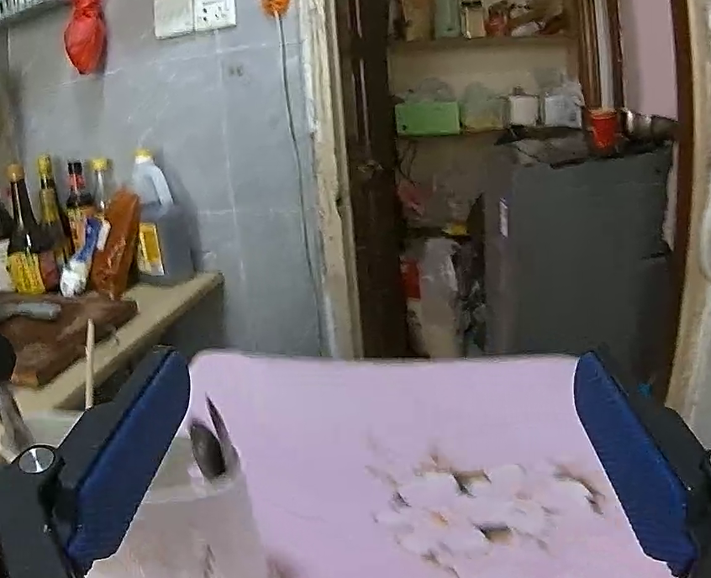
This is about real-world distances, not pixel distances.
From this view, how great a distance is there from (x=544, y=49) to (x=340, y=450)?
2017mm

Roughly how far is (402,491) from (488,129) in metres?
1.817

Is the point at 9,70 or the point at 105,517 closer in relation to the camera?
the point at 105,517

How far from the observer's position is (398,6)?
188.1cm

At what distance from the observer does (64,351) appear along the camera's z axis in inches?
24.54

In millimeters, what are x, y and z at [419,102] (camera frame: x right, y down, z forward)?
(250, -723, 1906)

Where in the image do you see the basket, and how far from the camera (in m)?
(196, 534), 0.270 m

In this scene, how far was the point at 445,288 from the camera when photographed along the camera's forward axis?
6.097 feet

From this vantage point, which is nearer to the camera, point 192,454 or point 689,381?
point 192,454

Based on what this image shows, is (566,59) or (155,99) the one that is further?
(566,59)

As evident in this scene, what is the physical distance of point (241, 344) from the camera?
104.7cm

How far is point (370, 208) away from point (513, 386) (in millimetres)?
1113

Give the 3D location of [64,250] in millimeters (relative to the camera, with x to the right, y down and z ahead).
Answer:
(-599, -59, 943)

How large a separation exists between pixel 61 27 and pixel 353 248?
2.605 ft

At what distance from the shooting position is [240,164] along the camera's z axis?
91.2 cm

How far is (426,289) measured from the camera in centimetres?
186.3

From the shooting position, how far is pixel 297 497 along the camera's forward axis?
0.423 m

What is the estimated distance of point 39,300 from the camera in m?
0.804
